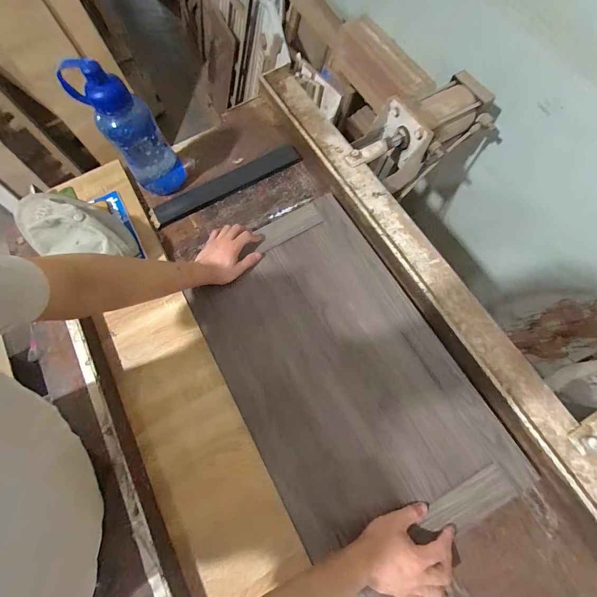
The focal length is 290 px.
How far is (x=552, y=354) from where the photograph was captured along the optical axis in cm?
94.4

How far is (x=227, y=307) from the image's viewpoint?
0.592 meters

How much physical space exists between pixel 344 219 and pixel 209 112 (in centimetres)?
150.0

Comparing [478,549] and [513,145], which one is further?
[513,145]

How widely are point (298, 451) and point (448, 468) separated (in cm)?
25.2

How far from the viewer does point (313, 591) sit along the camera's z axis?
348 mm

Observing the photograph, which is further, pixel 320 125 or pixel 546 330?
pixel 546 330

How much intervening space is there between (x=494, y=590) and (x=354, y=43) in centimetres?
135.2

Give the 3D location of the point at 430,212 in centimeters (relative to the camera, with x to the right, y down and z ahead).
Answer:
(51.3, -33.3, 114.2)

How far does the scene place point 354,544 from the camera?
1.401 ft

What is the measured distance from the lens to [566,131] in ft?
2.278

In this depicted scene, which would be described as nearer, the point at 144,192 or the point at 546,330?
the point at 144,192

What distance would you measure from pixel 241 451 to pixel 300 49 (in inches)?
50.23

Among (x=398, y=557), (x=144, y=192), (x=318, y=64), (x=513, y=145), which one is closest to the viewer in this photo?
(x=398, y=557)

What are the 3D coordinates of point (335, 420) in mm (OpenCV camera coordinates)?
(65, 214, 518)

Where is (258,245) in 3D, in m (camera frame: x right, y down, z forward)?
(-0.087, -0.114, 0.631)

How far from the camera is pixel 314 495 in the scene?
484 mm

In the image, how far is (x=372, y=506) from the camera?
47.5 cm

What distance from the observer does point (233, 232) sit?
23.75 inches

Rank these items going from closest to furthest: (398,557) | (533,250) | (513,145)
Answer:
(398,557) < (513,145) < (533,250)

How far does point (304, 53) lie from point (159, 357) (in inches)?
44.41

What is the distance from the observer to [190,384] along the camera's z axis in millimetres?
537

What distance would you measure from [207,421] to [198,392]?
54 mm
